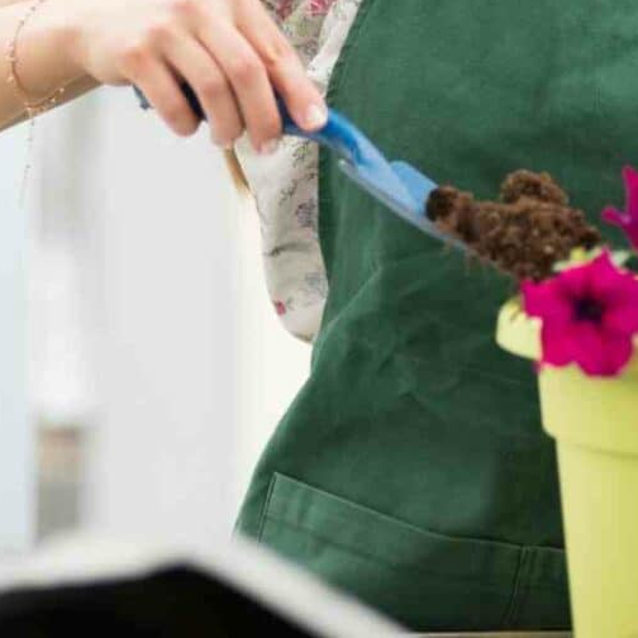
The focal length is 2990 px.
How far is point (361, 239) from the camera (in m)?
1.885
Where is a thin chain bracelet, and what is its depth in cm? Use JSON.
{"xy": [23, 91], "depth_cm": 176.6}
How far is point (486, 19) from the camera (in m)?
1.883
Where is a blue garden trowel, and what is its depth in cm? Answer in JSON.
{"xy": [362, 167], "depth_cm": 159.8}
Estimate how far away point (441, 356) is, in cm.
185.0
